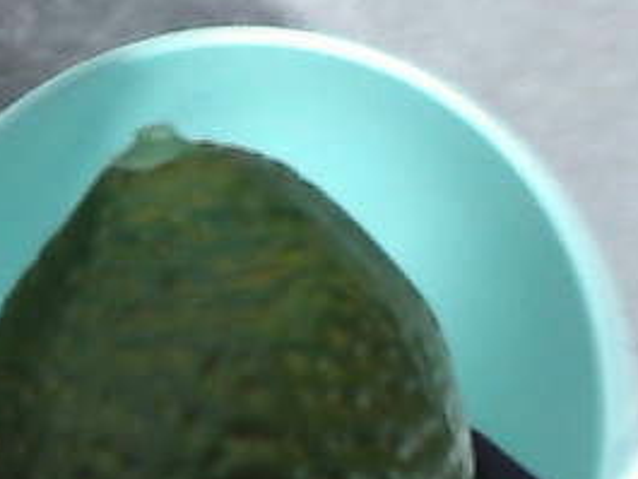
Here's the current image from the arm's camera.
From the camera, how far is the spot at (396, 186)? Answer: approx. 20.0 centimeters
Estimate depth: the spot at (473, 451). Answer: approx. 10.9 centimeters
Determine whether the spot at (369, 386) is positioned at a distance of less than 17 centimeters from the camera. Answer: yes
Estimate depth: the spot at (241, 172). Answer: approx. 11.8 centimeters
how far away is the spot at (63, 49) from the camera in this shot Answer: approx. 21.3 centimeters
